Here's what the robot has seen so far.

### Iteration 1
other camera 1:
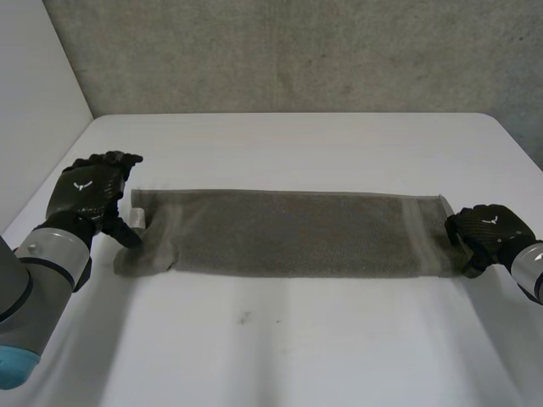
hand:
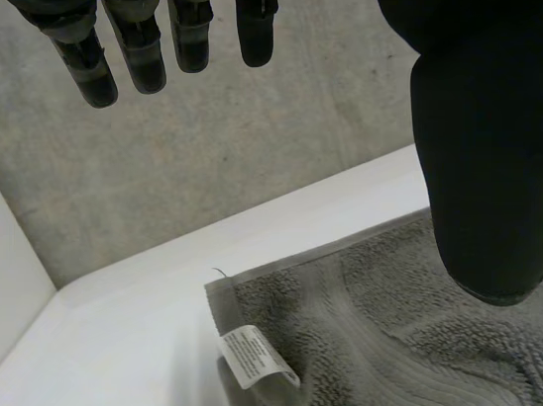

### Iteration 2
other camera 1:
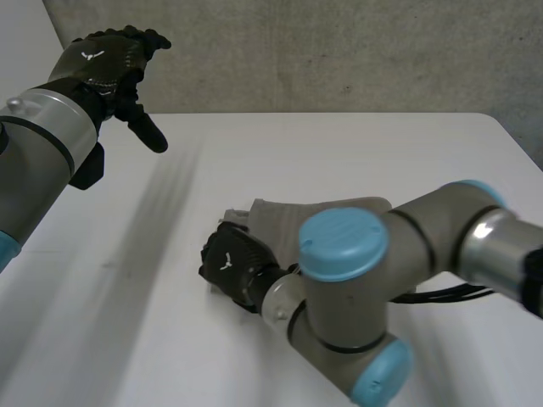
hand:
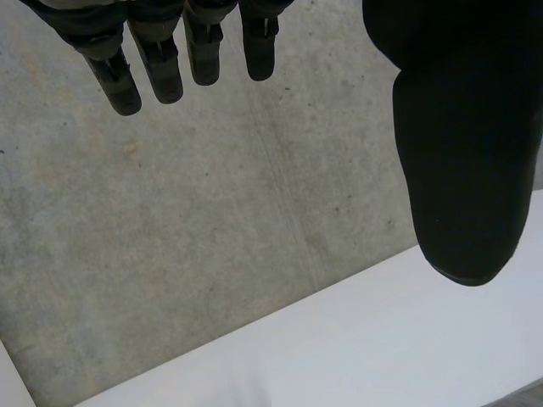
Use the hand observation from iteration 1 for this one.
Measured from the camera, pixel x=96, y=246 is 68 cm away.
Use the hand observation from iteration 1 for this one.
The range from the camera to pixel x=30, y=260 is 62 cm.
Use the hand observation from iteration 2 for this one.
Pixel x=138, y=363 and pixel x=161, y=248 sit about 23 cm from each other.
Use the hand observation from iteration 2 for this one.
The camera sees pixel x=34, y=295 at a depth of 59 cm.
